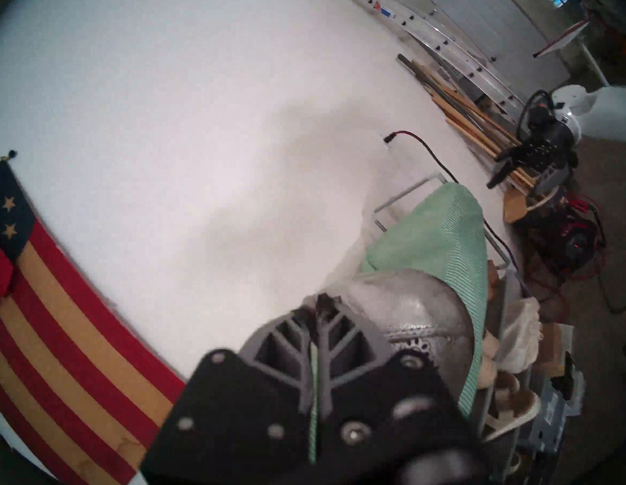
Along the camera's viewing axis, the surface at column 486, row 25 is 2.560 m out.
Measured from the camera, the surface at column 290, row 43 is 1.080 m away.
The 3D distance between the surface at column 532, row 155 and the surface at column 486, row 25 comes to 3.763 m.
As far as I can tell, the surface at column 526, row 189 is 1.473 m from the camera.
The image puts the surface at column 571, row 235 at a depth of 1.072 m.
